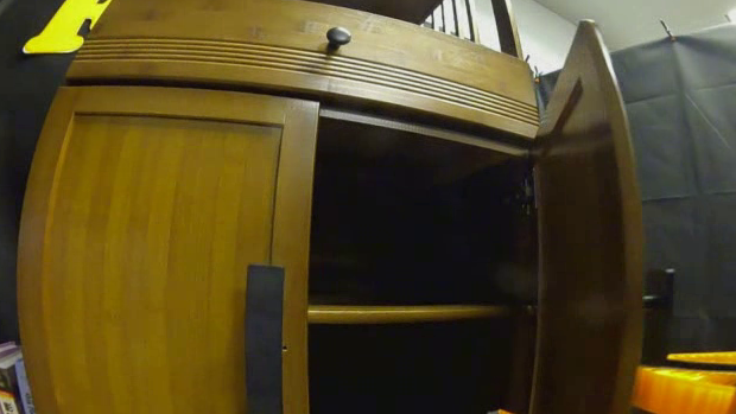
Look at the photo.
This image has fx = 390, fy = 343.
In terms of distance to the camera, between the brown wooden double-door shoe cabinet at (x=300, y=56) and the spot at (x=97, y=155) the larger belongs to the brown wooden double-door shoe cabinet at (x=300, y=56).
In terms of distance to the camera, between the spot at (x=241, y=383) and the spot at (x=373, y=75) the larger belongs to the spot at (x=373, y=75).
In terms of distance to the camera, between the spot at (x=143, y=310) and the spot at (x=366, y=159) the larger belongs to the spot at (x=366, y=159).
In terms of distance to the camera, between the spot at (x=280, y=311) and the spot at (x=521, y=80) the larger belongs to the spot at (x=521, y=80).
The actual distance between the brown wooden double-door shoe cabinet at (x=300, y=56) and the spot at (x=241, y=383) is close to 36.7 cm.
distance from the spot at (x=280, y=311) to the spot at (x=366, y=159) is roughly 32.7 cm
